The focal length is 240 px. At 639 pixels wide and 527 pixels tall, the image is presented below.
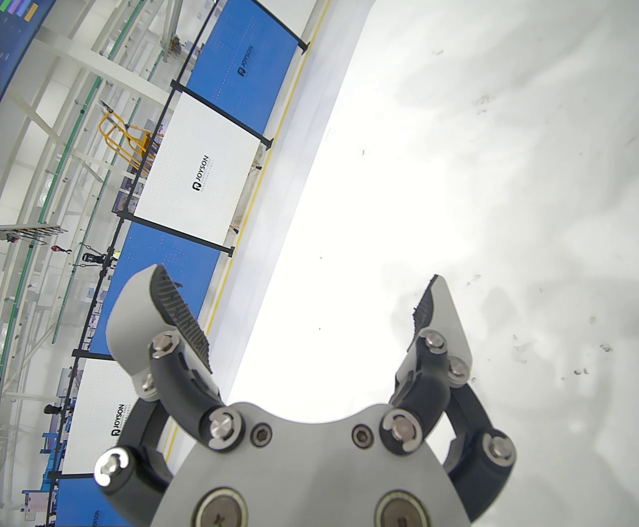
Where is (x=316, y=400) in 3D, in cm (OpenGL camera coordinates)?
(0.7, -16.6, -30.2)

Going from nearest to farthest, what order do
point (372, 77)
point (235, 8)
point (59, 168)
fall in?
point (372, 77) < point (235, 8) < point (59, 168)

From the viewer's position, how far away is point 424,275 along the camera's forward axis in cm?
24.1

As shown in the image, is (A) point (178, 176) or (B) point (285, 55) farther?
(B) point (285, 55)

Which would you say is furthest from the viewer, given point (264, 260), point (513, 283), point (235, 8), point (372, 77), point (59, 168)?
point (59, 168)

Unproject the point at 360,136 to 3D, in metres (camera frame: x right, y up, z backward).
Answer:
(0.082, 0.220, -0.388)

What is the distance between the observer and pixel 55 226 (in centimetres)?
436.3

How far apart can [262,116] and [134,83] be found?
1.403 m

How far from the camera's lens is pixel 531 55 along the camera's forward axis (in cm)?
20.8

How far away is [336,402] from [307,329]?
0.110m

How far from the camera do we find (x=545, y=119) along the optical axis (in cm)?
18.9

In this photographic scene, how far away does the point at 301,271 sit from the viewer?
16.29 inches

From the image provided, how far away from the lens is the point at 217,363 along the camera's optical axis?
2.197 meters

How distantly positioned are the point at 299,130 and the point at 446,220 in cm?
248.7

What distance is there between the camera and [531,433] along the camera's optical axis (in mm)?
145

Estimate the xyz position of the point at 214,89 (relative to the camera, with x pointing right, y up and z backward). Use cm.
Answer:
(-102.8, 192.8, -246.2)

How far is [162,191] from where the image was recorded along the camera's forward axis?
2.388 m

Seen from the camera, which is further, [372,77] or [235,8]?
[235,8]

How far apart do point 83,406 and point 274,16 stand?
4.659m

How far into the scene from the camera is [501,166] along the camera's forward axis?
0.690ft

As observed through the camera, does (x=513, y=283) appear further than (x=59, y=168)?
No

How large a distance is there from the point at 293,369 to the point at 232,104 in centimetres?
310.2

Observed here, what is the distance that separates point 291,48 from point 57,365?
21.056ft
